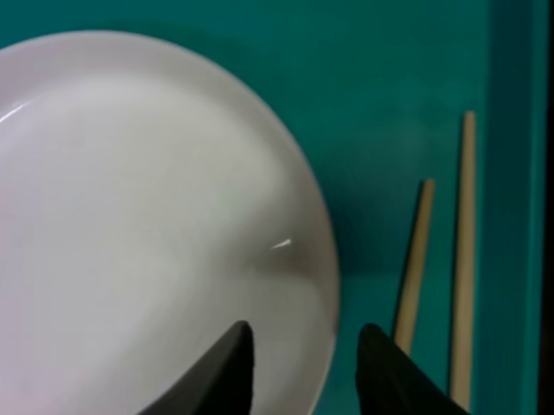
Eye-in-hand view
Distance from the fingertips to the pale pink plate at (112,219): 3.6 inches.
